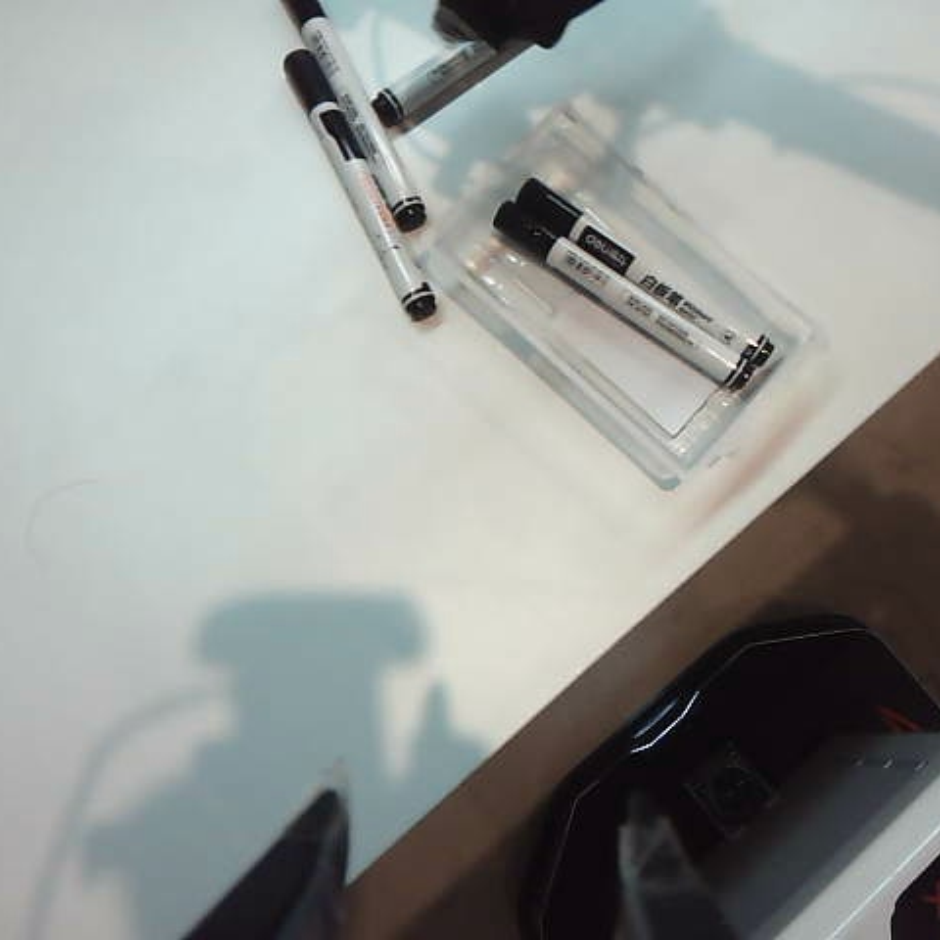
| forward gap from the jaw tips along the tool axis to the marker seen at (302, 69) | 40.7 cm |
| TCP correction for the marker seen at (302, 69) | 12.4 cm to the left, 4.0 cm up |
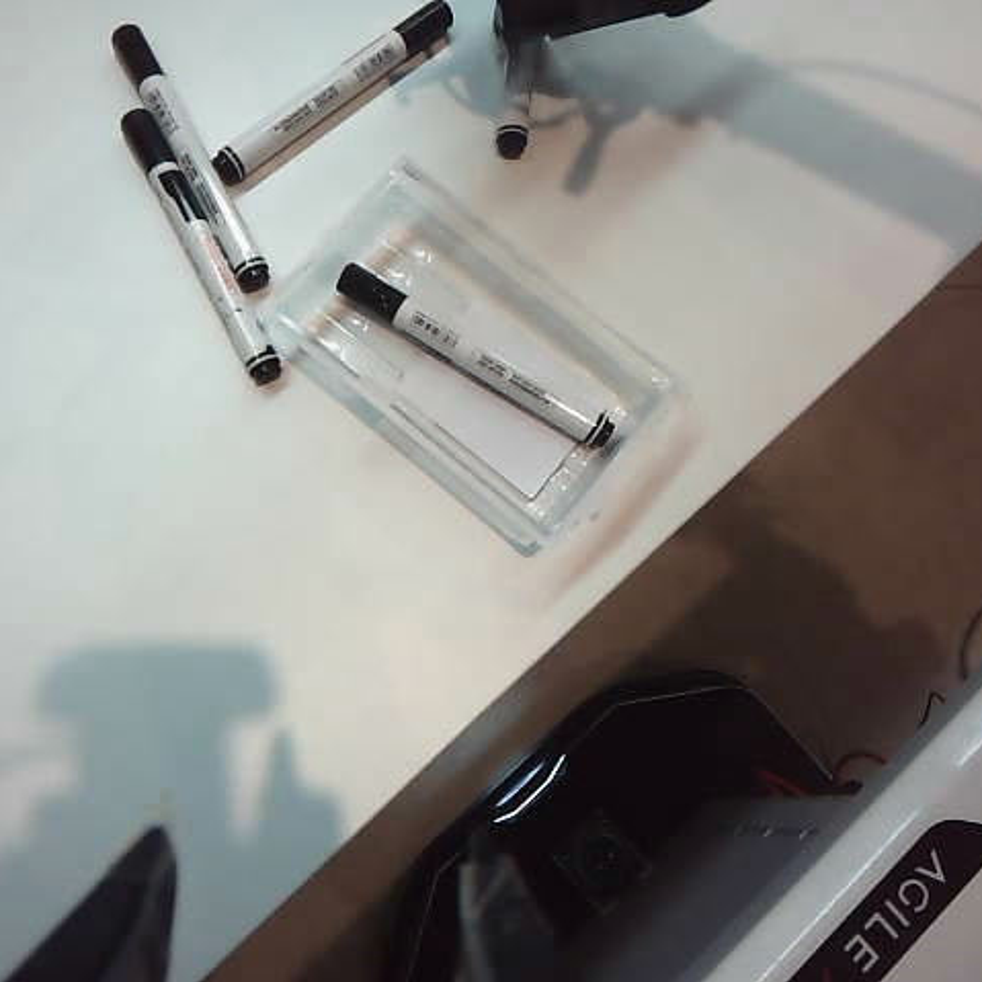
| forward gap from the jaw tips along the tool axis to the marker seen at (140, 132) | 40.1 cm |
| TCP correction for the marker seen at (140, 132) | 12.0 cm to the left, 1.6 cm up |
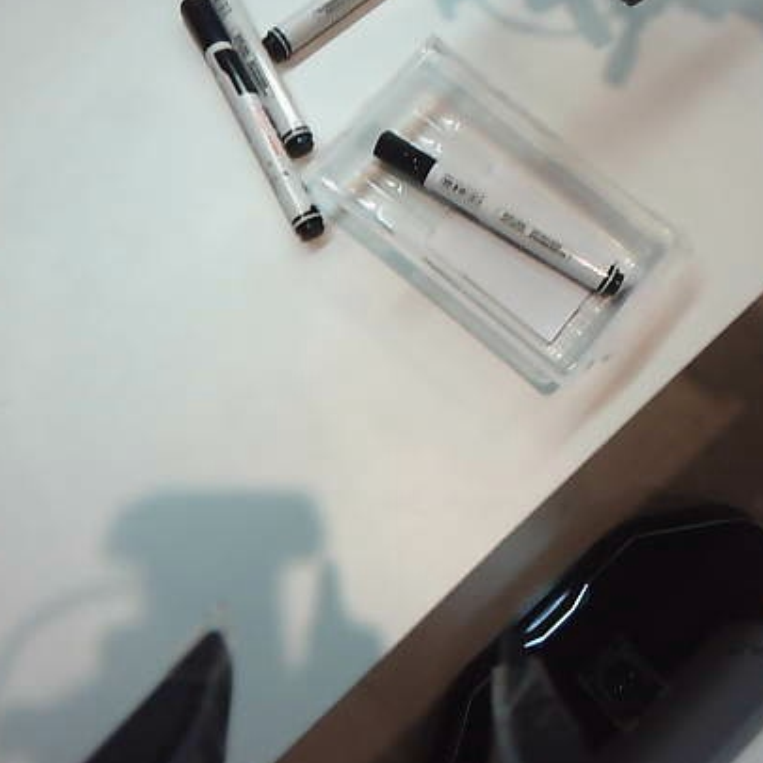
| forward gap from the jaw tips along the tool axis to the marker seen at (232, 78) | 38.6 cm |
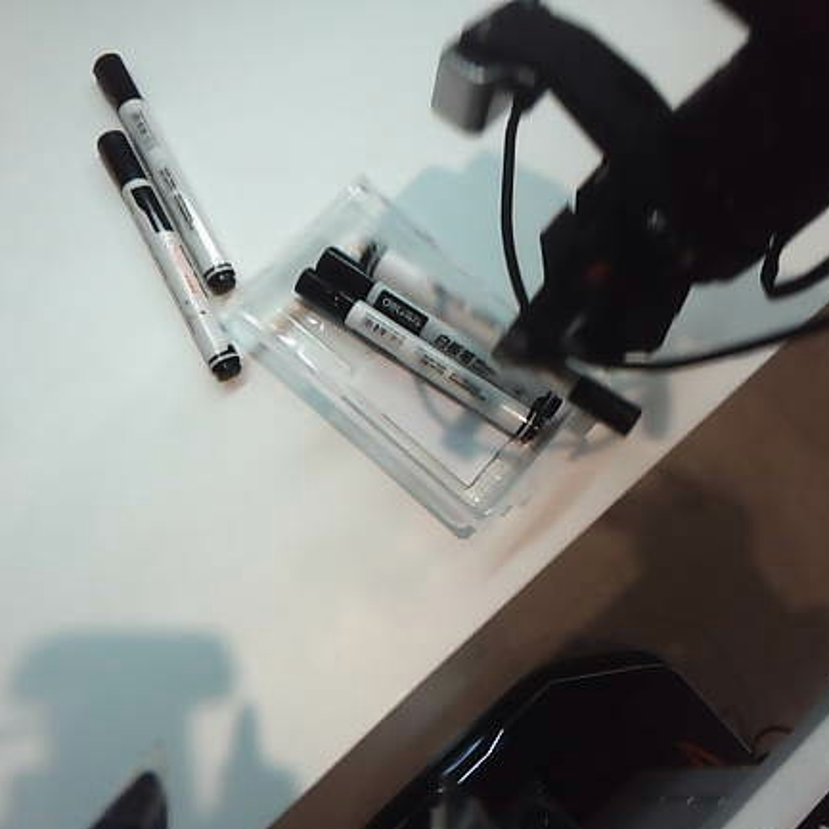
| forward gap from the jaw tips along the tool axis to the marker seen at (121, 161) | 40.2 cm |
